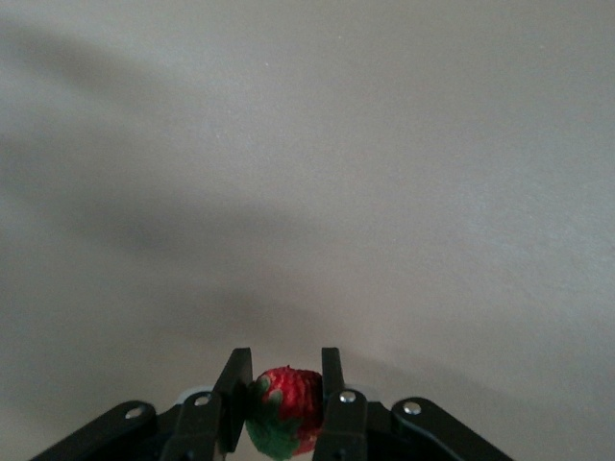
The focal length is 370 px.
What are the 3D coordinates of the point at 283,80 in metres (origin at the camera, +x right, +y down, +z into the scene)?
(-0.017, -0.098, 0.239)

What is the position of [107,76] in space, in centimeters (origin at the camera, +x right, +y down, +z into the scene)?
(-14.4, -11.0, 26.1)

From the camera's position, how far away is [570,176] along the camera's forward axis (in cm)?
21.1

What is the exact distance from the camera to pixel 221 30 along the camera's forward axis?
24.6cm

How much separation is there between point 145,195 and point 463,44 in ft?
0.741

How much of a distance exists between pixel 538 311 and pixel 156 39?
0.989ft

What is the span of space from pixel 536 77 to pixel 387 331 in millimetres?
173

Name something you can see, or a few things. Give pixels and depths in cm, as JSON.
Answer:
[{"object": "strawberry", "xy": [285, 407], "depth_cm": 13.2}]

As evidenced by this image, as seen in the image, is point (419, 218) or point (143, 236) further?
point (143, 236)

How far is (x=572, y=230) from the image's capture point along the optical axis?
21.1 cm

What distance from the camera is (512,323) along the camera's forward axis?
0.217 meters

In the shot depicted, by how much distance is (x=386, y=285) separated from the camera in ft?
0.749

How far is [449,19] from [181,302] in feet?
0.809

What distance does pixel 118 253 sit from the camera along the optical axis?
26.0 cm

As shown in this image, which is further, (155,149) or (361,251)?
(155,149)

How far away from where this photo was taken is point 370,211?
0.754 feet

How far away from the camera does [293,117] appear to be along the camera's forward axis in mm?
238
